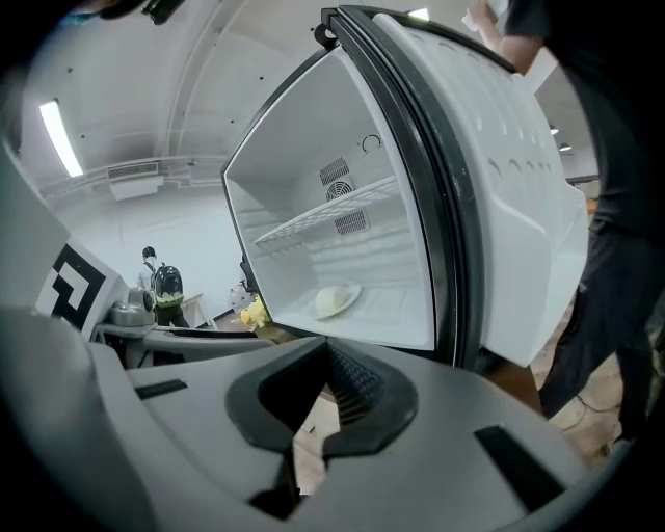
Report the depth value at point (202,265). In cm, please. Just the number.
280
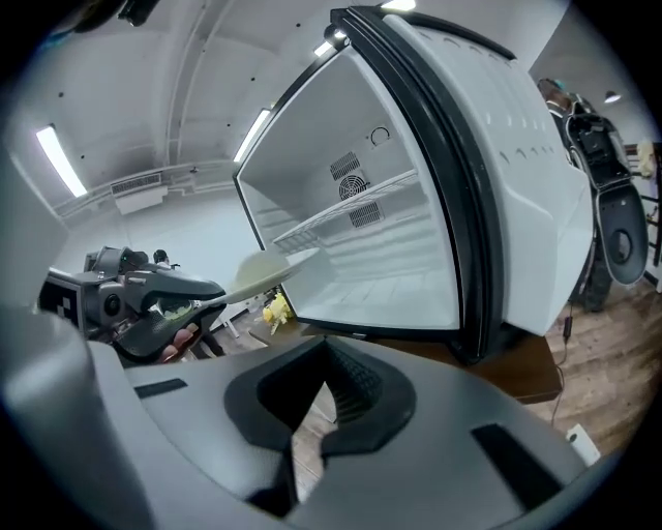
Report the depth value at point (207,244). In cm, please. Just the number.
294
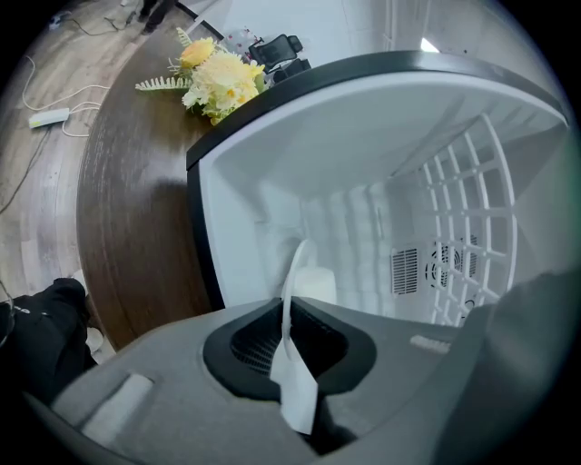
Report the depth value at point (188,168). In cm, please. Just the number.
9
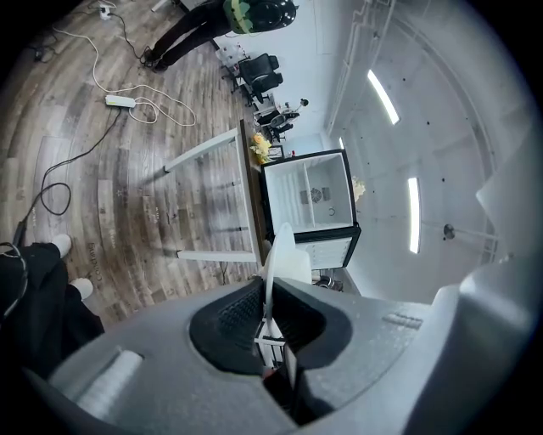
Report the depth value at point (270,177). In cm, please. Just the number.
73
